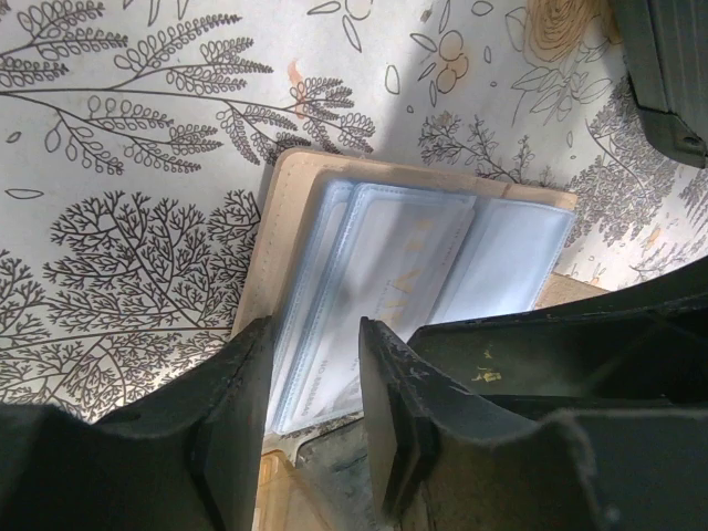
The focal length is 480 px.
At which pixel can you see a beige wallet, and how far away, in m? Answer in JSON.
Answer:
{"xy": [501, 249], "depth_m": 0.196}

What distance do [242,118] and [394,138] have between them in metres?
0.051

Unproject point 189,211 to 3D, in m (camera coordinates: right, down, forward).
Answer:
(-0.042, -0.014, 0.120)

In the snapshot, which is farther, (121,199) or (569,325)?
(569,325)

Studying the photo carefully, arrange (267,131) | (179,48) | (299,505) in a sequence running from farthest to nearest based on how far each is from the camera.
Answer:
(299,505) > (267,131) > (179,48)

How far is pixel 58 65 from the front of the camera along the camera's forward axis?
0.089 m

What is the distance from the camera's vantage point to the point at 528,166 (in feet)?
0.650

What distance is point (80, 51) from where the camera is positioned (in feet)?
0.295

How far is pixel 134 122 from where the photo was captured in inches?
4.02

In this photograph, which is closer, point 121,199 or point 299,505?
point 121,199

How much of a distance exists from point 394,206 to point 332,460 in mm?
123

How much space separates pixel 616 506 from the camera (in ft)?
0.099

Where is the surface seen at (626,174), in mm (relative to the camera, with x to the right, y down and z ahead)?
(140, -47, 253)

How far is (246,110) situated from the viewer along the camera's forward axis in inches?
4.57

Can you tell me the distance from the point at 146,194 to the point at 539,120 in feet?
0.485

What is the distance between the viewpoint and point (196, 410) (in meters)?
0.075

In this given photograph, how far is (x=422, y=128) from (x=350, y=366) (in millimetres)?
87

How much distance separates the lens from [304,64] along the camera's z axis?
0.119 meters
